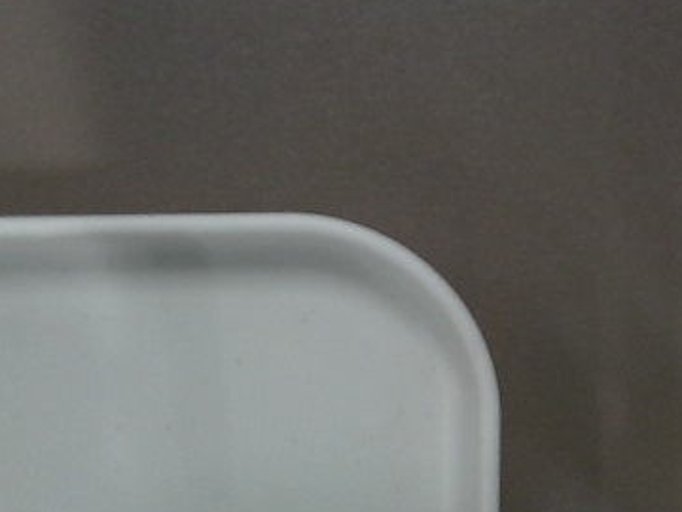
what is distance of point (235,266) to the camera 15.5 cm.
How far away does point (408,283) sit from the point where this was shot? 15.1 cm.
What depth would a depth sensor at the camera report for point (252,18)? 15.2 cm.
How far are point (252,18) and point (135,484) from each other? 8.6 cm.
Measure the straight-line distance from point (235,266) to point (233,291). 0.5 cm.
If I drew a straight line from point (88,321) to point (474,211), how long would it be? 7.1 cm.
